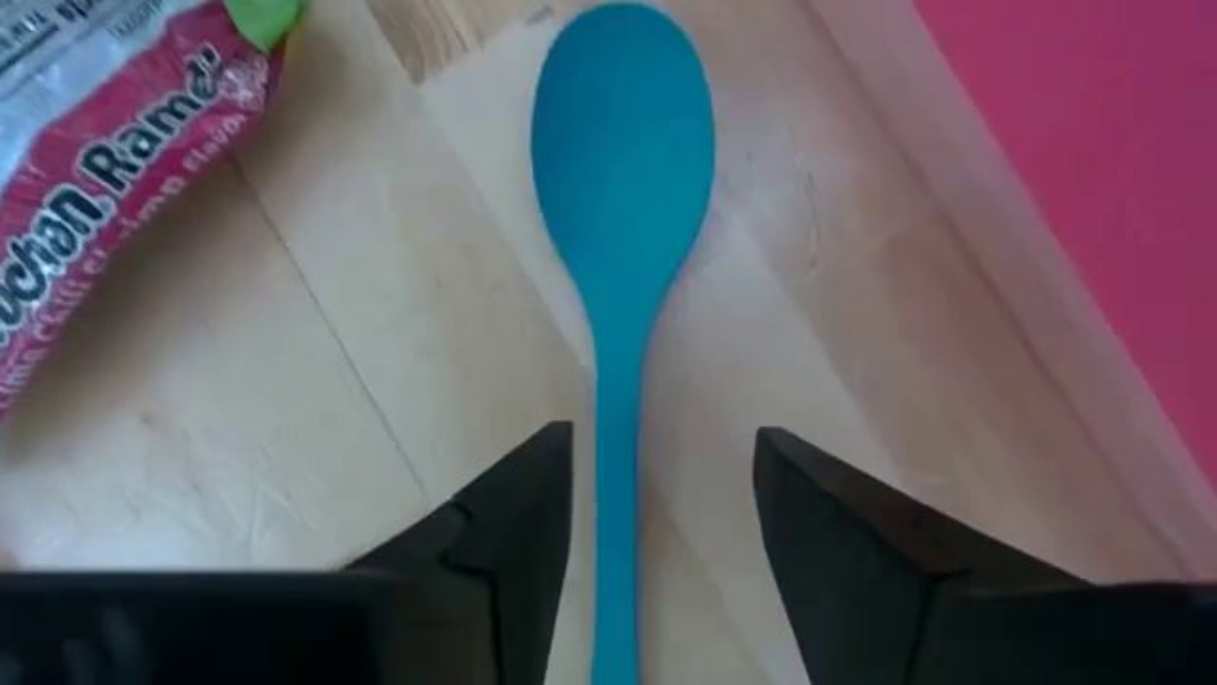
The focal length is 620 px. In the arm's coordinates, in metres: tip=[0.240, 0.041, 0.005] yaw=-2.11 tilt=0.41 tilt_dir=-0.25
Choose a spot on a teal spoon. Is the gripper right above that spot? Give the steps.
Teal spoon: pixel (622, 117)
Where the gripper would land: (673, 438)
Offset right in the image ≈ -0.010 m
Offset up in the image ≈ 0.066 m
Image right, in the arm's axes = (cos(yaw), sin(yaw)) = (cos(-2.11), sin(-2.11)) = (-0.513, -0.858)
Image up, in the arm's axes = (-sin(yaw), cos(yaw)) = (0.858, -0.513)
Move = offset right · image right + offset up · image up = -0.010 · (-0.513, -0.858) + 0.066 · (0.858, -0.513) = (0.062, -0.025) m
Goal = tip + move = (0.240, 0.041) + (0.062, -0.025) = (0.302, 0.016) m
Distance to move = √(0.062² + (-0.025)²) = 0.067 m
Lined up (within 0.02 m)? 0.067 ≥ 0.02, so no
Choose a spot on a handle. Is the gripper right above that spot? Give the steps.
Handle: pixel (618, 352)
Where the gripper would land: (673, 438)
Offset right in the image ≈ -0.011 m
Offset up in the image ≈ 0.018 m
Image right, in the arm's axes = (cos(yaw), sin(yaw)) = (cos(-2.11), sin(-2.11)) = (-0.513, -0.858)
Image up, in the arm's axes = (-sin(yaw), cos(yaw)) = (0.858, -0.513)
Move = offset right · image right + offset up · image up = -0.011 · (-0.513, -0.858) + 0.018 · (0.858, -0.513) = (0.021, 0.000) m
Goal = tip + move = (0.240, 0.041) + (0.021, 0.000) = (0.261, 0.041) m
Distance to move = √(0.021² + 0.000²) = 0.021 m
Lined up (within 0.02 m)? 0.021 ≥ 0.02, so no
